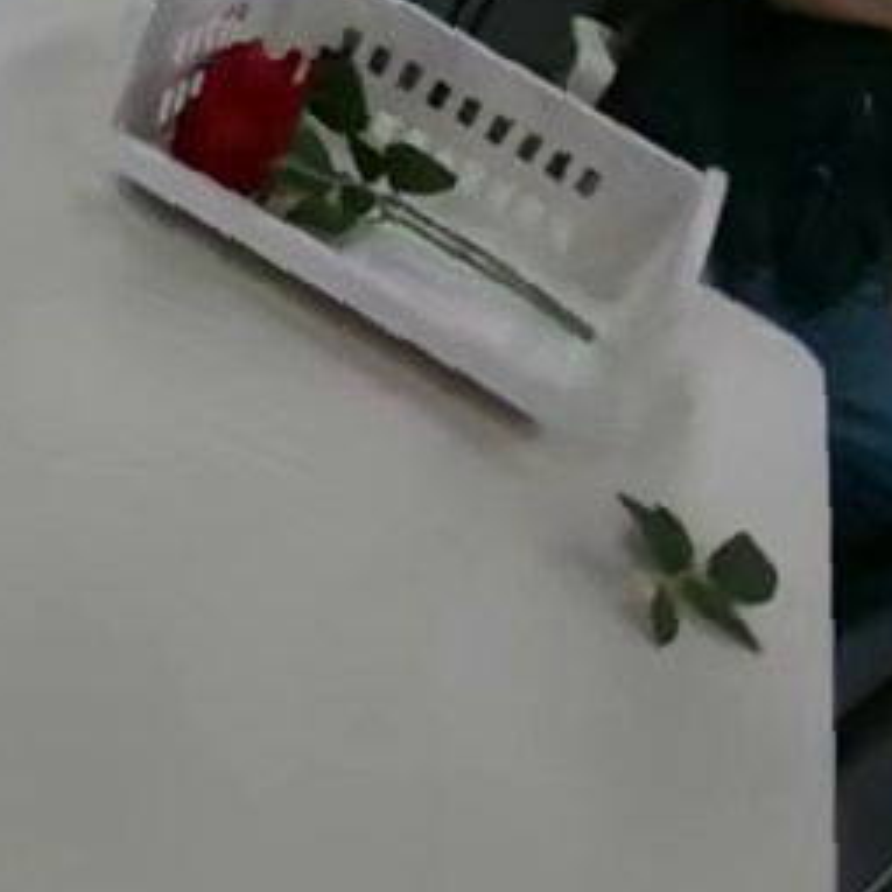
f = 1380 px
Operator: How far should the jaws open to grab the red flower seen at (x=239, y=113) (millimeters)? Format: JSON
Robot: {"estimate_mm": 62}
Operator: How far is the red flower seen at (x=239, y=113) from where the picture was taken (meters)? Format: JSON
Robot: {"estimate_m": 0.816}
